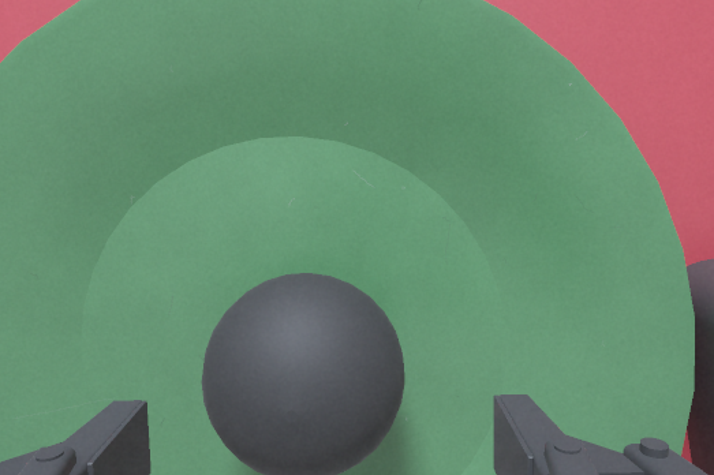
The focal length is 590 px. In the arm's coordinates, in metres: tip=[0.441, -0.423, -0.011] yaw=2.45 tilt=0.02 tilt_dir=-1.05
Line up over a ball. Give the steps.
Ball: pixel (303, 377)
Going straight down, the gripper lands at: (323, 419)
Gap right in the image: about -0.005 m
Gap up in the image: about 0.010 m
Image right, in the arm's axes = (cos(yaw), sin(yaw)) = (cos(2.45), sin(2.45)) = (-0.770, 0.638)
Image up, in the arm's axes = (-sin(yaw), cos(yaw)) = (-0.638, -0.770)
Move = gap right * image right + gap up * image up = -0.005 * (-0.770, 0.638) + 0.010 * (-0.638, -0.770) = (-0.003, -0.011) m
Goal = tip + move = (0.441, -0.423) + (-0.003, -0.011) = (0.438, -0.434) m
Length of the move = sqrt((-0.003)^2 + (-0.011)^2) = 0.011 m
Lined up before the move (within 0.02 m)? 0.011 < 0.02, so yes
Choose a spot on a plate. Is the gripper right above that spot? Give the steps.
Plate: pixel (273, 171)
Going straight down, the gripper lands at: (323, 419)
Gap right in the image: about -0.019 m
Gap up in the image: about 0.058 m
Image right, in the arm's axes = (cos(yaw), sin(yaw)) = (cos(2.45), sin(2.45)) = (-0.770, 0.638)
Image up, in the arm's axes = (-sin(yaw), cos(yaw)) = (-0.638, -0.770)
Move = gap right * image right + gap up * image up = -0.019 * (-0.770, 0.638) + 0.058 * (-0.638, -0.770) = (-0.022, -0.057) m
Goal = tip + move = (0.441, -0.423) + (-0.022, -0.057) = (0.419, -0.480) m
Length of the move = sqrt((-0.022)^2 + (-0.057)^2) = 0.061 m
Lined up (within 0.02 m)? 0.061 >= 0.02, so no
